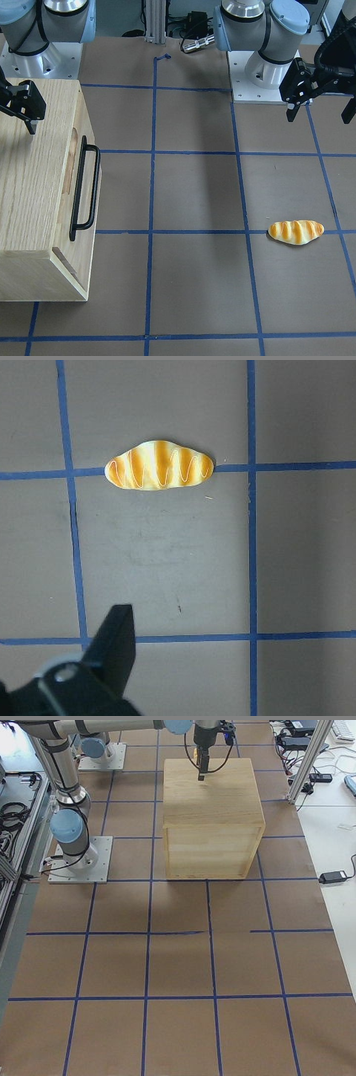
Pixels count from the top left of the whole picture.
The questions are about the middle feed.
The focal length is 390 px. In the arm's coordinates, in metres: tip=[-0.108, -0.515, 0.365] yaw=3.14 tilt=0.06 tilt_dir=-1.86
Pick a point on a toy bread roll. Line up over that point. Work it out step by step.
Toy bread roll: at (159, 466)
Going straight down, the gripper lands at: (234, 503)
Gap right in the picture ≈ -0.093 m
Gap up in the picture ≈ 0.050 m
Picture right, in the arm's axes = (cos(yaw), sin(yaw)) = (cos(3.14), sin(3.14)) = (-1.000, 0.002)
Picture up, in the arm's axes = (-sin(yaw), cos(yaw)) = (-0.002, -1.000)
Move = gap right * picture right + gap up * picture up = -0.093 * (-1.000, 0.002) + 0.050 * (-0.002, -1.000) = (0.093, -0.050) m
New position = tip + move = (-0.108, -0.515) + (0.093, -0.050) = (-0.015, -0.565) m
Length of the move = sqrt(0.093^2 + (-0.050)^2) = 0.106 m
Lined up before moving (within 0.02 m)? 0.106 >= 0.02, so no
